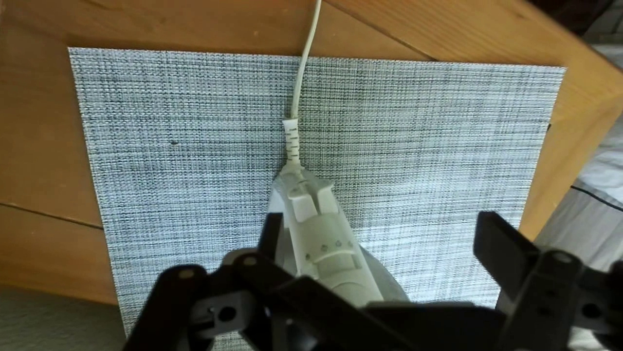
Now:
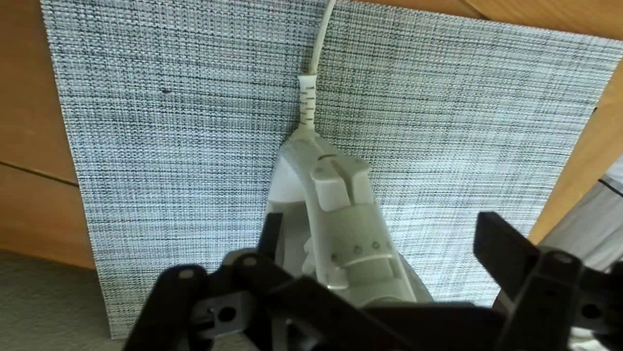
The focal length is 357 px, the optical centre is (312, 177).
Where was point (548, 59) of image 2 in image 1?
[496, 87]
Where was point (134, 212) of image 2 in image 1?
[150, 249]
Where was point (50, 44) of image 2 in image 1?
[82, 113]
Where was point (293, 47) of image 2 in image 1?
[276, 97]
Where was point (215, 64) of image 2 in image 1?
[213, 117]
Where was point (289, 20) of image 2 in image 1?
[271, 77]
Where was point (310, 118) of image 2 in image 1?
[295, 154]
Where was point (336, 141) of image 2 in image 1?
[321, 173]
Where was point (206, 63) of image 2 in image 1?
[205, 117]
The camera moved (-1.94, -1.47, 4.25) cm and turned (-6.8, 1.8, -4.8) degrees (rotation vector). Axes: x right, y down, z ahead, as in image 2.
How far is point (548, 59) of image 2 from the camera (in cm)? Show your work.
In image 1: (496, 87)
Lens distortion: small
Corrected for the turn = (496, 87) rotated by (6.8, -1.8, 4.8) degrees = (497, 58)
Shift in x = 497 - 548 = -51 px
Pixels from centre = 497 - 312 = 185 px
Depth = (focal length * move right - pixels from centre * move ahead) / shift = (357 * (-1.94) - 185 * 4.25) / (-51) = (-692.58 - 786.25) / (-51) = -1478.83 / (-51) = 29.0 cm
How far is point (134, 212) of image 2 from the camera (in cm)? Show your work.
In image 1: (150, 249)
Lens distortion: small
Corrected for the turn = (150, 249) rotated by (6.8, -1.8, 4.8) degrees = (135, 192)
Shift in y = 192 - 212 = -20 px
Pixels from centre = 192 - 177 = 15 px
Depth = (focal length * move down - pixels from centre * move ahead) / shift = (357 * (-1.47) - 15 * 4.25) / (-20) = (-524.79 - 63.75) / (-20) = -588.54 / (-20) = 29.4 cm
